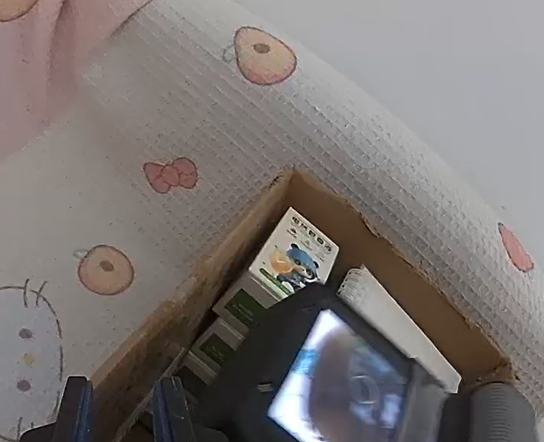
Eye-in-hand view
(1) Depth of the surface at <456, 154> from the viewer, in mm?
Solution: ~451mm.
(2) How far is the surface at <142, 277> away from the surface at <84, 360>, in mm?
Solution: ~113mm.
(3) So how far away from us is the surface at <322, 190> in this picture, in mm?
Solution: ~339mm.
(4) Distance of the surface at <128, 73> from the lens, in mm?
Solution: ~394mm.
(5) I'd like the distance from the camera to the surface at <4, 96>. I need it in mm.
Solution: ~411mm.
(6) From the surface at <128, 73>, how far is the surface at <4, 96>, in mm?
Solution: ~145mm.
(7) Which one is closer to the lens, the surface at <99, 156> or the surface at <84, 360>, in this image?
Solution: The surface at <84, 360>.
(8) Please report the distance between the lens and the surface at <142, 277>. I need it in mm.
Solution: ~440mm.
